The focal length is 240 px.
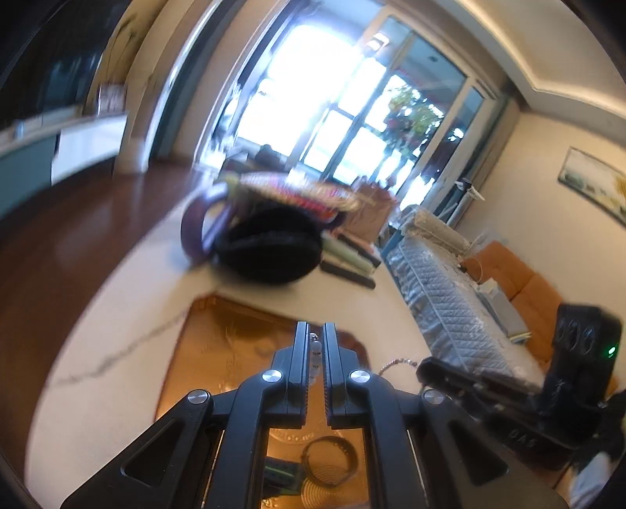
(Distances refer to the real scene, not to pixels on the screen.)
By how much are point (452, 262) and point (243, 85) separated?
269.3 centimetres

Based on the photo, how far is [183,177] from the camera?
1517 millimetres

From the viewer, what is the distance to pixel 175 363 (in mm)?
204

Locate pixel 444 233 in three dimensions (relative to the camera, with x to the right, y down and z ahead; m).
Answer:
(0.999, -0.242, 1.652)

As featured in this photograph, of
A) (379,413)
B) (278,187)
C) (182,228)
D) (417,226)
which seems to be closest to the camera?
(379,413)

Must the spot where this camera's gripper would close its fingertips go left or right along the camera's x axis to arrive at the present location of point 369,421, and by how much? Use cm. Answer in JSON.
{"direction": "right", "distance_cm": 1.7}

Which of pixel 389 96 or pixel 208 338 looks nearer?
pixel 208 338

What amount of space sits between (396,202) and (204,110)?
5.498 feet

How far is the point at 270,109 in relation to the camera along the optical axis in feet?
9.19

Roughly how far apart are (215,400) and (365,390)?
0.05 metres

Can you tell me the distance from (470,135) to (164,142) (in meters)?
2.83

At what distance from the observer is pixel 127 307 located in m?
0.22

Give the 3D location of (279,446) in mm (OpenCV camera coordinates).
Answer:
(-34, 179, 188)

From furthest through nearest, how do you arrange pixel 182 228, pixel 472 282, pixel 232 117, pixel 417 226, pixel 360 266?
pixel 232 117 > pixel 417 226 > pixel 472 282 > pixel 360 266 > pixel 182 228

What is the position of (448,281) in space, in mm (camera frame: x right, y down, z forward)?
(705, 86, 1129)

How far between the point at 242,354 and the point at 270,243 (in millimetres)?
138

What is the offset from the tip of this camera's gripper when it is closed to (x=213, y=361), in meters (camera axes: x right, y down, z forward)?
(-0.110, 0.070, 0.102)

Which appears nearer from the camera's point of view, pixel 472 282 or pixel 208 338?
pixel 208 338

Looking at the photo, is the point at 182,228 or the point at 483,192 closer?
the point at 182,228

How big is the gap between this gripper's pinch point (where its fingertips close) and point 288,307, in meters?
0.25

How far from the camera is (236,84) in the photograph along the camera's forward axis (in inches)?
74.05

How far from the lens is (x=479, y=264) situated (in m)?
1.46

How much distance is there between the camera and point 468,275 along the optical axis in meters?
1.45

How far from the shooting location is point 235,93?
2.02 metres

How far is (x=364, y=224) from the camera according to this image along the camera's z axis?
0.80m

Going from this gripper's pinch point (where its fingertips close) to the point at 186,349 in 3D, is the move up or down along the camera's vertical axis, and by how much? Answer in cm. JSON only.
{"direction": "down", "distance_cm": 5.7}

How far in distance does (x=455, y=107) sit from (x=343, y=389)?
103.78 inches
